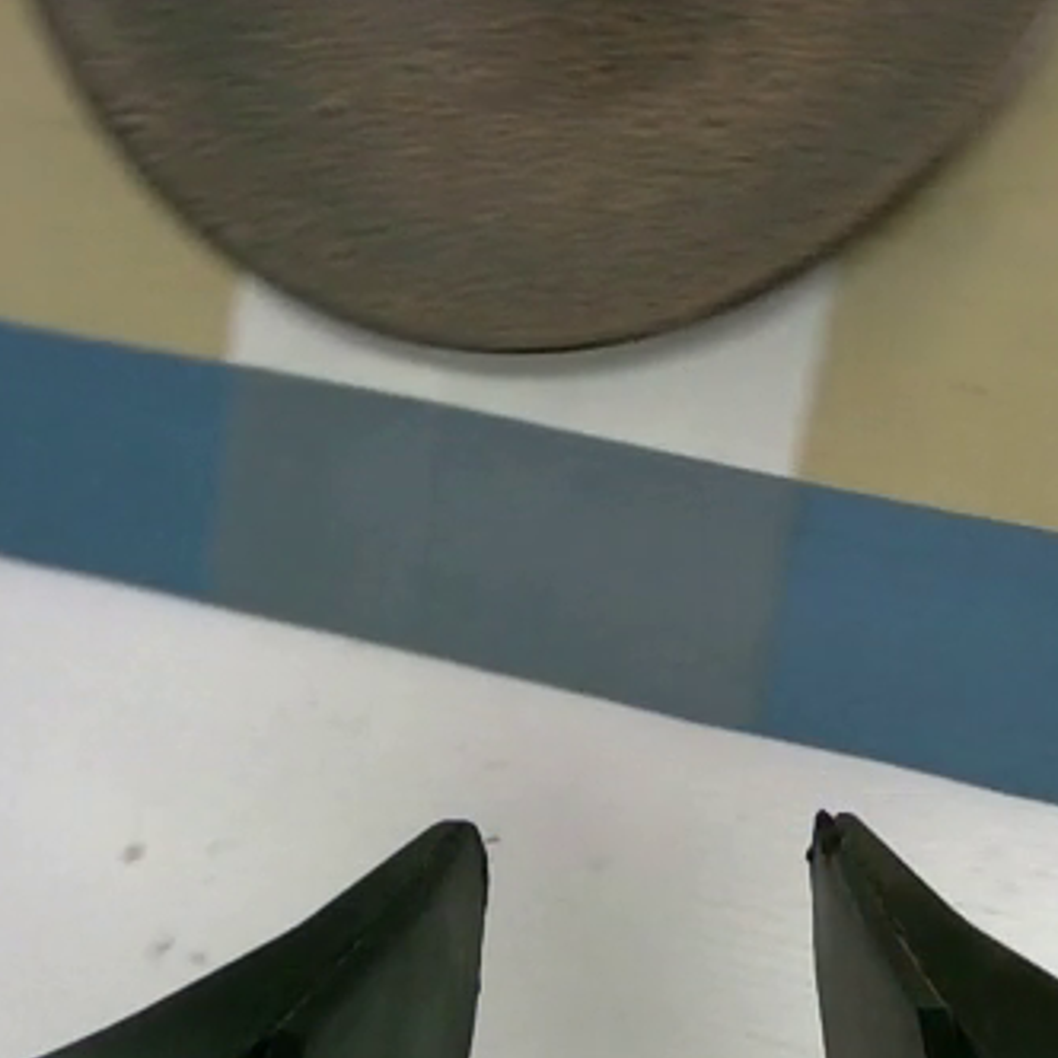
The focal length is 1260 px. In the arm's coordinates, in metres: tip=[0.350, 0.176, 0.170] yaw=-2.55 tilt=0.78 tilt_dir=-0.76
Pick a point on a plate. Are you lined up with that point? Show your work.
Plate: at (527, 100)
Where the gripper would land if lowered vertically: (799, 698)
Offset right in the picture ≈ -0.056 m
Offset up in the picture ≈ 0.129 m
Picture right, in the arm's axes = (cos(yaw), sin(yaw)) = (cos(-2.55), sin(-2.55)) = (-0.830, -0.558)
Picture up, in the arm's axes = (-sin(yaw), cos(yaw)) = (0.558, -0.830)
Move = offset right · picture right + offset up · picture up = -0.056 · (-0.830, -0.558) + 0.129 · (0.558, -0.830) = (0.118, -0.076) m
Goal = tip + move = (0.350, 0.176) + (0.118, -0.076) = (0.468, 0.100) m
Distance to move = √(0.118² + (-0.076)²) = 0.140 m
Lined up (within 0.02 m)? 0.140 ≥ 0.02, so no
